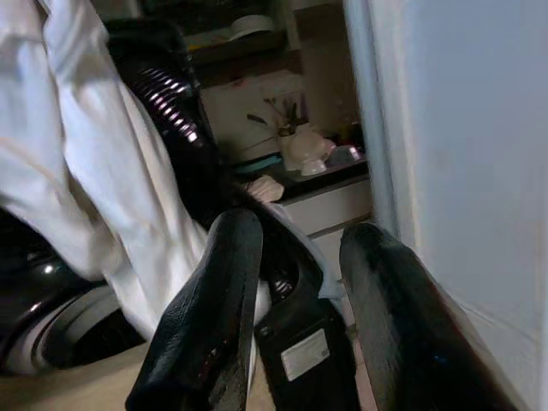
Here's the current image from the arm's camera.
The estimated depth of the point at x=241, y=379 from the camera is 0.07 metres.
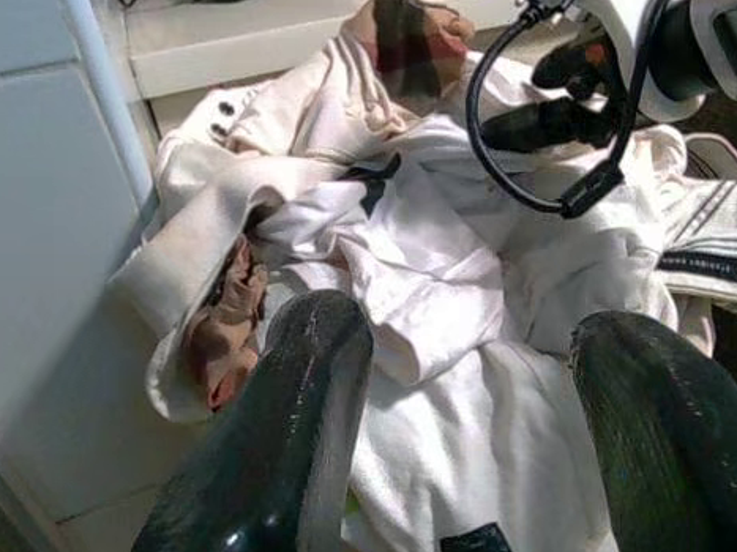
The estimated depth of the white clothes at pixel x=441, y=289 from the camera is 0.31 metres.
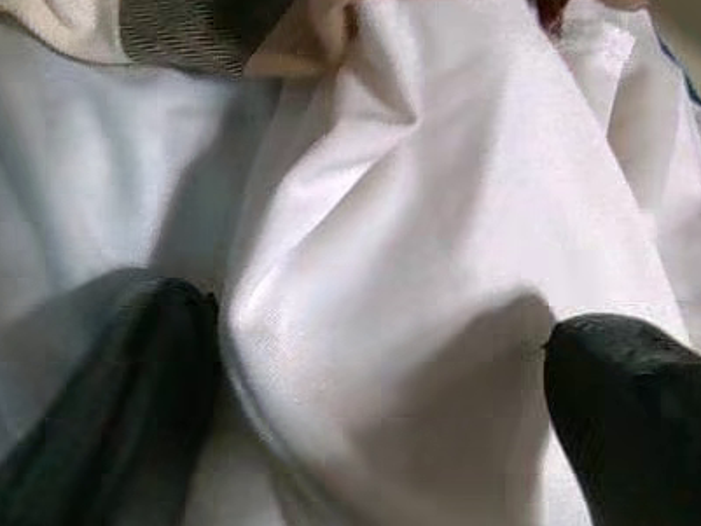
The estimated depth of the white cloth at pixel x=430, y=210 from the camera is 0.10 metres.
